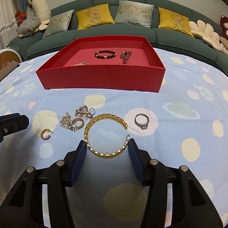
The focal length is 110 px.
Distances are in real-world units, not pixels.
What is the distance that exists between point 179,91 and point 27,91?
1.161ft

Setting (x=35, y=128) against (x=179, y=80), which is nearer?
(x=35, y=128)

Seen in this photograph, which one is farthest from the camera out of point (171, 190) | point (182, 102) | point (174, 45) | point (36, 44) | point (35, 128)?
point (36, 44)

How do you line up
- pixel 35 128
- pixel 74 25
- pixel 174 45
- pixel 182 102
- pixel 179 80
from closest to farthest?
1. pixel 35 128
2. pixel 182 102
3. pixel 179 80
4. pixel 174 45
5. pixel 74 25

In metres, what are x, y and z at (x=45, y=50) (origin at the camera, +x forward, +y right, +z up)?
(0.791, -0.683, 0.649)

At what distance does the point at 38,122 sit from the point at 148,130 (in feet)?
0.563

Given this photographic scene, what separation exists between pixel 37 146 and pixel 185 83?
0.308 m

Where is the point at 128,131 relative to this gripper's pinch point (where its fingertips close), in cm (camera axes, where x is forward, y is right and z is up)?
(0.7, 2.7, 1.4)

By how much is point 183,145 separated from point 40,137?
202 mm

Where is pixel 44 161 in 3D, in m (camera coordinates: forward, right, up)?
(0.110, -0.089, -0.063)

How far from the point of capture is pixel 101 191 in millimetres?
92

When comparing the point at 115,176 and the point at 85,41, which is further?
the point at 85,41

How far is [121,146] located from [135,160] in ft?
0.110

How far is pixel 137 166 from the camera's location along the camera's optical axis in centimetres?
8.5

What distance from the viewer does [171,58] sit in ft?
0.926

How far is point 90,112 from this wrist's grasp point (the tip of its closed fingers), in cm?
5.5

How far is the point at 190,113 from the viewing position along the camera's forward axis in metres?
0.148

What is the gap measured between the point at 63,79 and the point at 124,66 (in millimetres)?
113

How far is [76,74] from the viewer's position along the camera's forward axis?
6.64 inches

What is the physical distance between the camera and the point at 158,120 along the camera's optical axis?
144 millimetres

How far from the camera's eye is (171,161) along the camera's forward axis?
0.352ft

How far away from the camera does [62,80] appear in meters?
0.180

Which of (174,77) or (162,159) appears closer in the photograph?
(162,159)

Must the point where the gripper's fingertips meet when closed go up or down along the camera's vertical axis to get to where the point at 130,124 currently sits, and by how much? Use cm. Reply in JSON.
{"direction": "up", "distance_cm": 2.2}

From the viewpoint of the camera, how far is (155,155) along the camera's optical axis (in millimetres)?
115

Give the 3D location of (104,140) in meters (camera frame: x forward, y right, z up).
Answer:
(0.130, -0.012, -0.032)

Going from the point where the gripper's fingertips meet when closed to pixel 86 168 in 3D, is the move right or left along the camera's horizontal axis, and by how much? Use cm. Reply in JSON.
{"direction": "left", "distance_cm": 2.3}
